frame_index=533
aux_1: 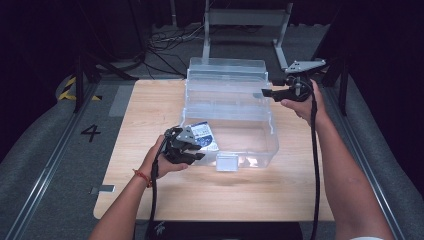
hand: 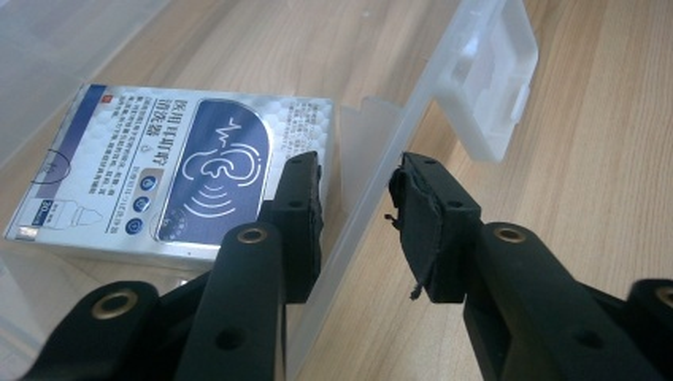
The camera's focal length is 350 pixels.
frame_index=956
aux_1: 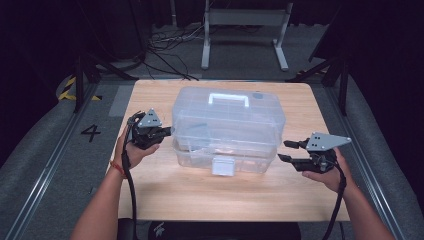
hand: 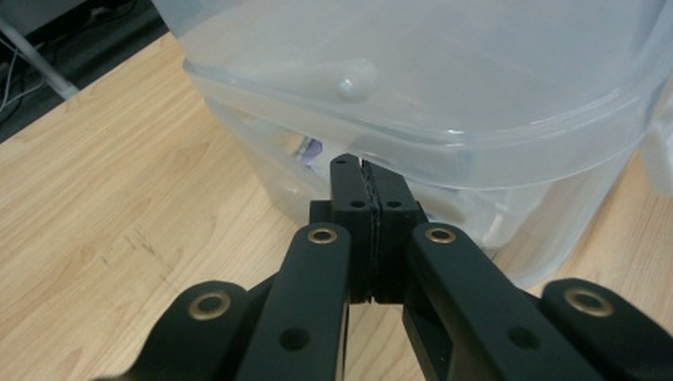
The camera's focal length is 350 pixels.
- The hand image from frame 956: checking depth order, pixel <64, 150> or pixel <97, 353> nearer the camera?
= pixel <97, 353>
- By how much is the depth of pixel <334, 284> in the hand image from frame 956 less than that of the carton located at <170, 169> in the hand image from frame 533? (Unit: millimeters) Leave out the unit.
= 96
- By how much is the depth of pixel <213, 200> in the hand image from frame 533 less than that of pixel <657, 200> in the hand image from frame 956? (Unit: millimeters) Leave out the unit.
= 74
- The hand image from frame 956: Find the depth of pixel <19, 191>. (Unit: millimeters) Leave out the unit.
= 298
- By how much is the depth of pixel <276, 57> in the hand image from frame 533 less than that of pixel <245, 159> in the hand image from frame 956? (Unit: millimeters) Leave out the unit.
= 51
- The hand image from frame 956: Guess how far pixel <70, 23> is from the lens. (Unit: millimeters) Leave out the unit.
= 1691
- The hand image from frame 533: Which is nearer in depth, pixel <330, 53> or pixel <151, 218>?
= pixel <151, 218>
